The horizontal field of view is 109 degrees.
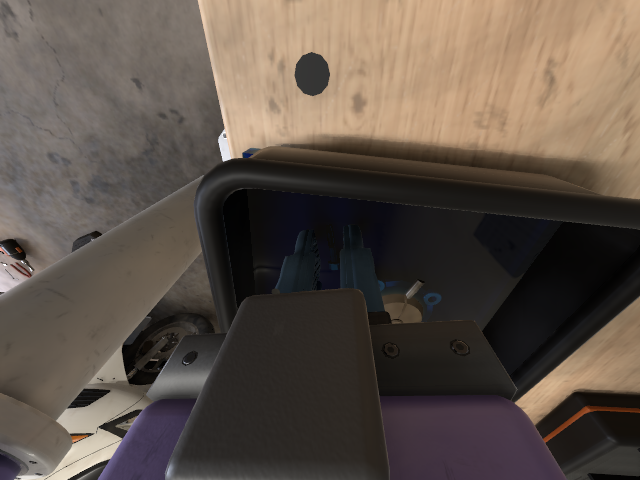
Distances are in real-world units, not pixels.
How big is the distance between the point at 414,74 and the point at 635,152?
5.49 inches

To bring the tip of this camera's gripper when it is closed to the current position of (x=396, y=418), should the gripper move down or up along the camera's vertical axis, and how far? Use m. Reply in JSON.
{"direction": "down", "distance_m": 0.036}

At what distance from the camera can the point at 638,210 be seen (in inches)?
3.34

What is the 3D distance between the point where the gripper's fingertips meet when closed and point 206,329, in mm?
1571

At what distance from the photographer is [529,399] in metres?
0.283

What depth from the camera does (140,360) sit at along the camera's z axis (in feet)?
3.981

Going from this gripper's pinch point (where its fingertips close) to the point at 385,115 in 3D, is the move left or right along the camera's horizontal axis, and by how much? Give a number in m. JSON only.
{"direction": "right", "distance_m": 0.029}

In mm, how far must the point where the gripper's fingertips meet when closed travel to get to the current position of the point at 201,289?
1541

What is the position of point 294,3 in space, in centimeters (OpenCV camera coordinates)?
(-1.2, -11.1, 10.7)

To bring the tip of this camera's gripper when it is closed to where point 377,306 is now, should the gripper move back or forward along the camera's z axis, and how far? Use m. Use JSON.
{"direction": "back", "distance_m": 0.070}

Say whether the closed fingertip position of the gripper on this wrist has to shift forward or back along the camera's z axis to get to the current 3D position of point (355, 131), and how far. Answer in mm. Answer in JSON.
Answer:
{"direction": "back", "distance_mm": 24}

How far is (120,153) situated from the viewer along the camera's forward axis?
1.026 meters

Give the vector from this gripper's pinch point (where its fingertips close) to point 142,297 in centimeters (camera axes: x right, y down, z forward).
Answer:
(-23.0, 6.9, 12.7)

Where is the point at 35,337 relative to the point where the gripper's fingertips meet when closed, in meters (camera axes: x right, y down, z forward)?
(-0.250, 0.080, 0.036)

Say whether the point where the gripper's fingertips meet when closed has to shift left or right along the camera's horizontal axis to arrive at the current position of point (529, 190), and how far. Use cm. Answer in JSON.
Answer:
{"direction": "right", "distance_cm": 7.1}

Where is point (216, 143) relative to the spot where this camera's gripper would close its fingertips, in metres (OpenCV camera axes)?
(-0.454, -0.419, 0.824)

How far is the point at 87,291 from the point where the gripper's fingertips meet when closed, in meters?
0.267

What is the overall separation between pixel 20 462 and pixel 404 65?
1.222 feet

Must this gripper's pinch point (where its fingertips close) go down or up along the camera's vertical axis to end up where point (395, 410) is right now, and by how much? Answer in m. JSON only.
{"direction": "down", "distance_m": 0.035}

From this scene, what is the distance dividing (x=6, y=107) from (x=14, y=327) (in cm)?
143.9
